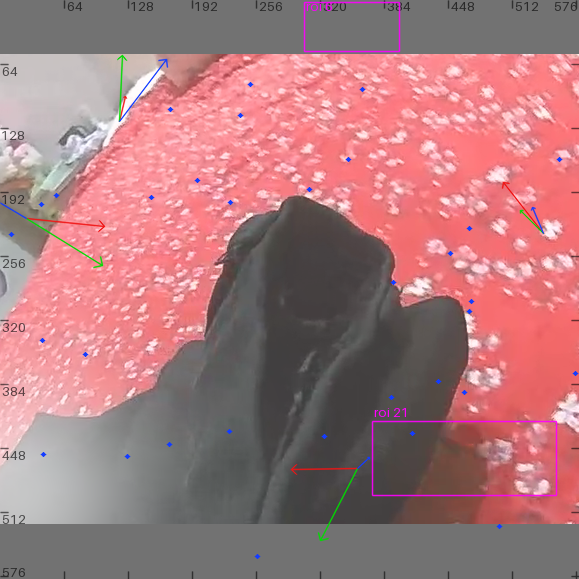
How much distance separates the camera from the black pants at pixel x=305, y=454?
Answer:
108 mm
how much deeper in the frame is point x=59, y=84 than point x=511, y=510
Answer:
1726 mm
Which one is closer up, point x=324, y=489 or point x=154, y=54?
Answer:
Point x=324, y=489
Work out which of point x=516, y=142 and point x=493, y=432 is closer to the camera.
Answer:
Point x=493, y=432
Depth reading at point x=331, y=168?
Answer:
370 mm
